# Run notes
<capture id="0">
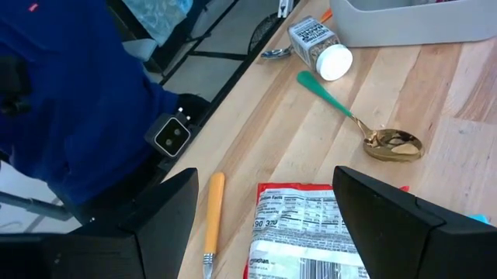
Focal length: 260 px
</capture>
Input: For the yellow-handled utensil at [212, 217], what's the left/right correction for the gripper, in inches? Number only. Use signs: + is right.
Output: -1.9
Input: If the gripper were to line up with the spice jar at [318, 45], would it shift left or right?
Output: right
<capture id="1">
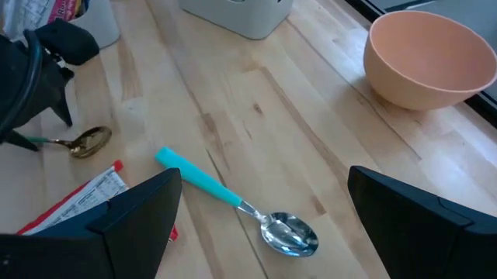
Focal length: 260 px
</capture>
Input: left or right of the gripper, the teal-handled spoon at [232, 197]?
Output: left
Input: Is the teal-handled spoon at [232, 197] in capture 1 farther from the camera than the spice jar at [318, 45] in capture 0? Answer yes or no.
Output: no
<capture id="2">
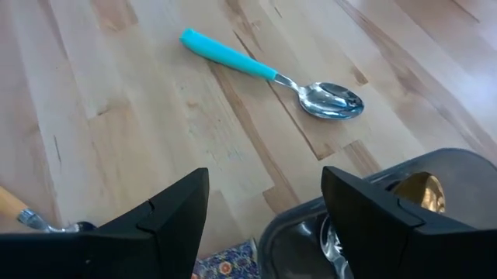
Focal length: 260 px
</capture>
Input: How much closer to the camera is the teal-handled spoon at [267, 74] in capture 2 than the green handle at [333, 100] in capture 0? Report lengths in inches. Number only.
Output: 2.7
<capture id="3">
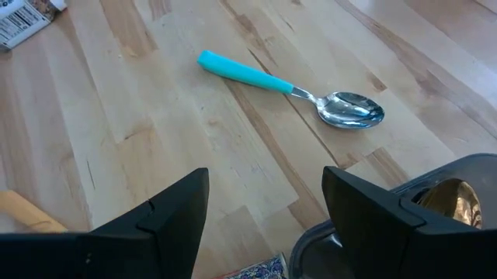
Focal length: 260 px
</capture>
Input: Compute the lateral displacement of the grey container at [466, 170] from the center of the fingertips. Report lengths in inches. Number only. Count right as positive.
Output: +4.3
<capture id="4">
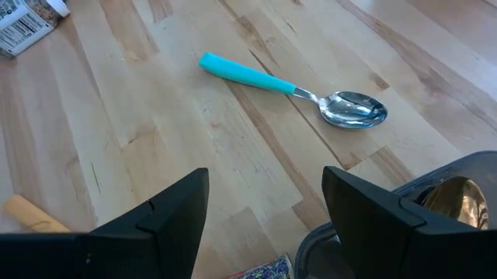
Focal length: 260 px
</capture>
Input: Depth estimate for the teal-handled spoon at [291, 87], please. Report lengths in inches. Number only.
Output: 9.7
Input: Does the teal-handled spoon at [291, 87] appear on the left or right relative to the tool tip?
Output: right
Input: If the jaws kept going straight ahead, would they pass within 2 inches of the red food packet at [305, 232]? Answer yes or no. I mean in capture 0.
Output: no
